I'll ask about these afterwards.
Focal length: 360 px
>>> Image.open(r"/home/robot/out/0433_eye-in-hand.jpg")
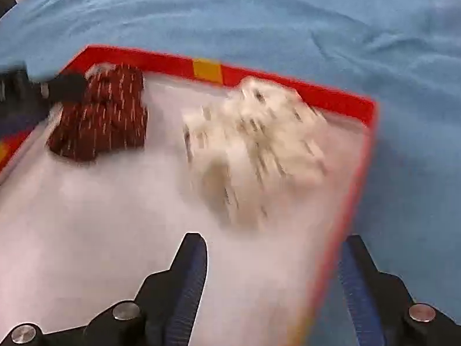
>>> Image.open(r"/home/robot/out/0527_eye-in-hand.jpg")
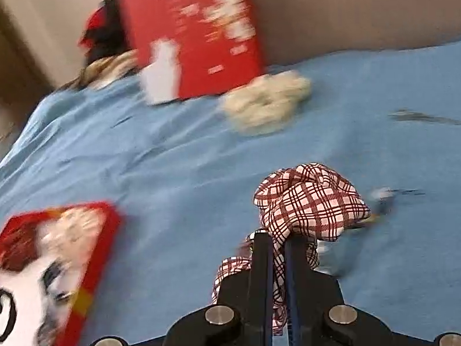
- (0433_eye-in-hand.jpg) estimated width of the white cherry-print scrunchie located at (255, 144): 0.08 meters
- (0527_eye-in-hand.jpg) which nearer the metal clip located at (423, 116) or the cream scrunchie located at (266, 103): the metal clip
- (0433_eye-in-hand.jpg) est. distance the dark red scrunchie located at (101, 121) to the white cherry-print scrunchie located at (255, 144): 0.12 meters
